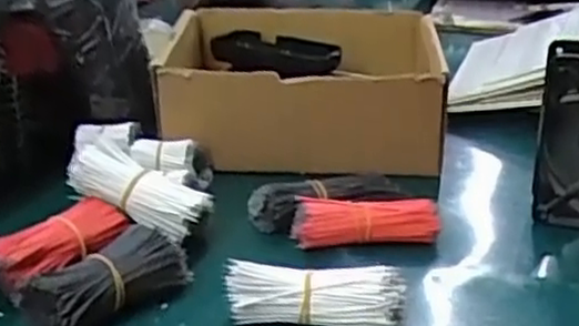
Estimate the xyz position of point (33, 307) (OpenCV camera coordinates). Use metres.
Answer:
(-0.135, 0.076, 0.430)

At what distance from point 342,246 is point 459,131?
0.232 meters

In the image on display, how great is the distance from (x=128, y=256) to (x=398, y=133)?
241 mm

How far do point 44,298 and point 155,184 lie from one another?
0.123m

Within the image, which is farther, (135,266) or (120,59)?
(120,59)

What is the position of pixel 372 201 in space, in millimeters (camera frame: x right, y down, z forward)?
(54, 25, 529)

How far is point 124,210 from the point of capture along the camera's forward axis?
20.59 inches

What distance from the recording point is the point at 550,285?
1.581 feet

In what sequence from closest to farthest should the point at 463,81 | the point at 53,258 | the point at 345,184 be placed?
1. the point at 53,258
2. the point at 345,184
3. the point at 463,81

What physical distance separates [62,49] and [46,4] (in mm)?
44

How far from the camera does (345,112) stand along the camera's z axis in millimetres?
600

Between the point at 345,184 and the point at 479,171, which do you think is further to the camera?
the point at 479,171

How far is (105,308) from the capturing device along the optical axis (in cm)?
45.0

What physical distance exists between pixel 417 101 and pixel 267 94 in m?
0.111

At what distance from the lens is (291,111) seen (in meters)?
0.610

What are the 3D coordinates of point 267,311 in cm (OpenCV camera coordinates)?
(-1.2, 8.0, 43.6)

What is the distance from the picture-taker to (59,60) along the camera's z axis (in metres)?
0.636

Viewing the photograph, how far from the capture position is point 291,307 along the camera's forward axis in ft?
1.434

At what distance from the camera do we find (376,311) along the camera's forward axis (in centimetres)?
43.1

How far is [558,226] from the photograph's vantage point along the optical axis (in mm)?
537

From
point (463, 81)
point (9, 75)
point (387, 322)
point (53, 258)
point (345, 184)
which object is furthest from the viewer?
point (463, 81)

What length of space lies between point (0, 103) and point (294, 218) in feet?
0.829
